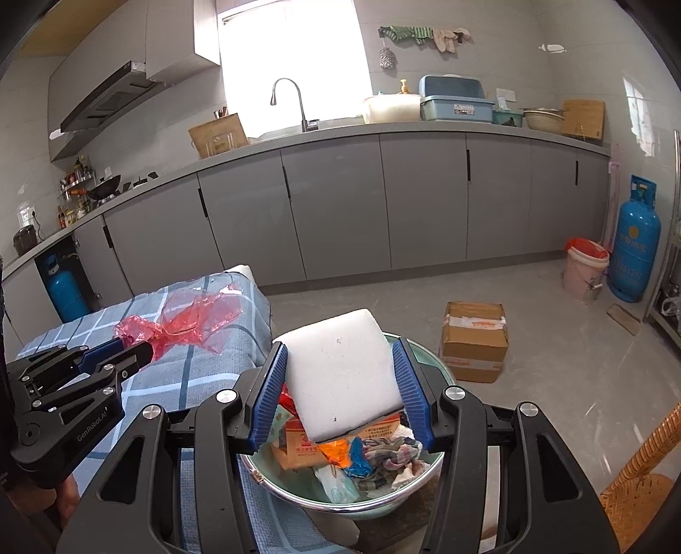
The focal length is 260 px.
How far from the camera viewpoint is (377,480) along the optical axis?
222mm

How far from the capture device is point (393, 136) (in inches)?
38.09

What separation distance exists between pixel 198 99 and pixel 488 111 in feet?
5.931

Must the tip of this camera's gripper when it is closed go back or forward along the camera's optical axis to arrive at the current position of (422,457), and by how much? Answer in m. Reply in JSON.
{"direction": "forward", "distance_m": 0.102}

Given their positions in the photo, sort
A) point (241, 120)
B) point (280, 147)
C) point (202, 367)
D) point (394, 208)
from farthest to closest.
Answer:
point (241, 120), point (394, 208), point (280, 147), point (202, 367)

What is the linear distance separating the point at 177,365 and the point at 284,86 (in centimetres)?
165.2

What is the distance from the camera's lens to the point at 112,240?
1.193 meters

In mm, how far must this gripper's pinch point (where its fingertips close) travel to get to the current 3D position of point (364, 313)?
24

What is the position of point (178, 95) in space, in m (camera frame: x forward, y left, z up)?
(1.251, 1.118, 1.297)

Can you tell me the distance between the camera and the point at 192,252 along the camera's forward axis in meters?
1.239

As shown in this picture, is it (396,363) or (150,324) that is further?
(150,324)

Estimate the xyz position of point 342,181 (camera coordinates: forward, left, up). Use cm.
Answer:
(107.2, -2.3, 42.0)

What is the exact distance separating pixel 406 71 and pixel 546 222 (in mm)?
1235

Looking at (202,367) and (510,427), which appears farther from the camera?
(202,367)

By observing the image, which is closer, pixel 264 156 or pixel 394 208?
pixel 264 156

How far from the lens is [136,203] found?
1.093m

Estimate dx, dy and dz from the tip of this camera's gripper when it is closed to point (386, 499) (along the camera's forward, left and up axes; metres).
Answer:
(0.007, -0.034, -0.120)

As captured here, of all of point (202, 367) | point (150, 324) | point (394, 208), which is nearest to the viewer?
point (150, 324)

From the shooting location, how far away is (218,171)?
3.413 feet

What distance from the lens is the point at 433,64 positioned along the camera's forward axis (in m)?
1.175

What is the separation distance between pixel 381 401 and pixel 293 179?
110.0 cm

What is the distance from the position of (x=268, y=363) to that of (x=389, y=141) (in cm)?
110.1

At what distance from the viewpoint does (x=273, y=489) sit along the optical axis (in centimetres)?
15.3

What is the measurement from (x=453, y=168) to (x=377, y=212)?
0.410 metres

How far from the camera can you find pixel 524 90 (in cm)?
115.6

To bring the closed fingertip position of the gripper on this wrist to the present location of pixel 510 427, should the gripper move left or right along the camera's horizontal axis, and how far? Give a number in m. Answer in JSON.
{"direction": "right", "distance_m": 0.054}

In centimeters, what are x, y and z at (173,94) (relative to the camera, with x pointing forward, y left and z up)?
(124.4, 116.2, 131.3)
